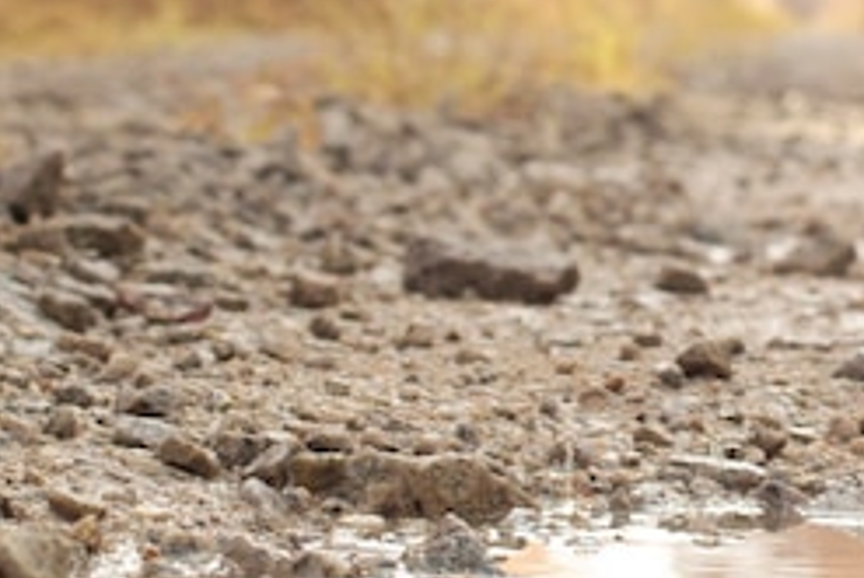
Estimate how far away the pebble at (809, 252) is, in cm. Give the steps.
Endpoints: (773, 256), (857, 260)
Actual span ≈ 16.4 cm
Apparent span = sqrt((857 - 773)^2 + (260 - 256)^2) = 84 px
Focal length ≈ 2920 px
Distance = focal length * actual span / apparent span = 2920 * 16.4 / 84 = 570.1 cm
